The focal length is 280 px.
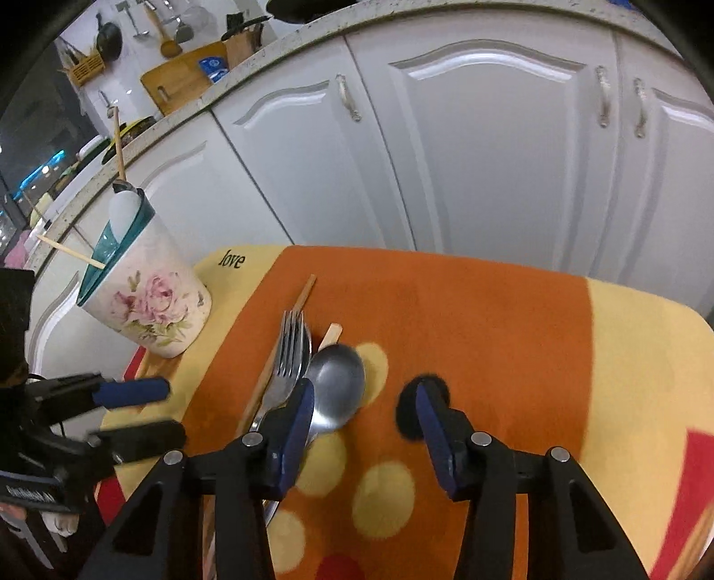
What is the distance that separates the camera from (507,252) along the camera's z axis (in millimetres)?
551

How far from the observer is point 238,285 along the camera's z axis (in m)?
0.26

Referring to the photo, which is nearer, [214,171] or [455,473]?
[455,473]

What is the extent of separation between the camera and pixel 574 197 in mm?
350

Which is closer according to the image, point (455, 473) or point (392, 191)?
point (455, 473)

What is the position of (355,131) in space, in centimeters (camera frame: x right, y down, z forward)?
(-0.6, -37.3, 46.5)

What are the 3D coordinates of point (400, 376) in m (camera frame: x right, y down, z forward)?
(0.023, 0.033, 0.148)

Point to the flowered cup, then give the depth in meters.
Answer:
[147,304], 0.181 meters

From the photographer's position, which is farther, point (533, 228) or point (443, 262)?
point (533, 228)

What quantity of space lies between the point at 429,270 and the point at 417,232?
1.639 ft

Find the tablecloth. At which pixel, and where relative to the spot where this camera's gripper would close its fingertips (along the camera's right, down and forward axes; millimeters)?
(491, 312), offset (77, -39, 20)

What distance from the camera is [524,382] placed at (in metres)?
0.12

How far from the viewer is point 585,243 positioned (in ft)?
1.34

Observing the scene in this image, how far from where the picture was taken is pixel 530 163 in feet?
1.16

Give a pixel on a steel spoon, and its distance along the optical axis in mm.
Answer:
[334,384], 142 mm

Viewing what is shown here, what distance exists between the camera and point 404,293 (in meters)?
0.18

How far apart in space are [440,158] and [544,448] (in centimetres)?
50.3

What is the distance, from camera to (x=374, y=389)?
0.488ft

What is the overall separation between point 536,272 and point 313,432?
0.557ft

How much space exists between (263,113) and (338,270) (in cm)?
55.9
